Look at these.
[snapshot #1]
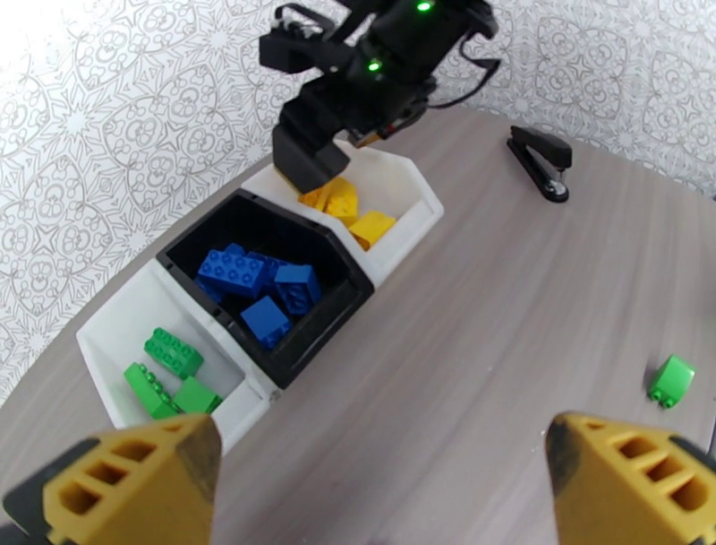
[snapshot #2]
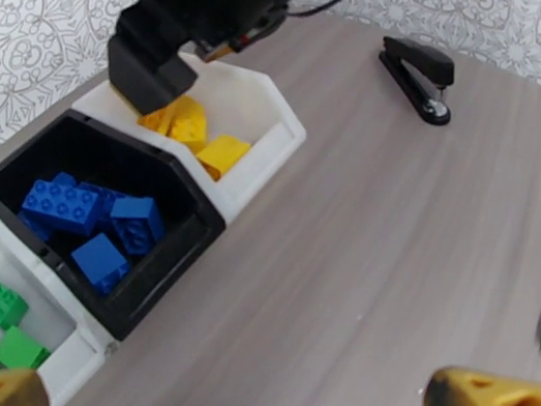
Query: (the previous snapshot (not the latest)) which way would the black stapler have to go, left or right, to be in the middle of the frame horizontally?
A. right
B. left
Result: B. left
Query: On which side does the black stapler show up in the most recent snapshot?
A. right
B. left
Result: A. right
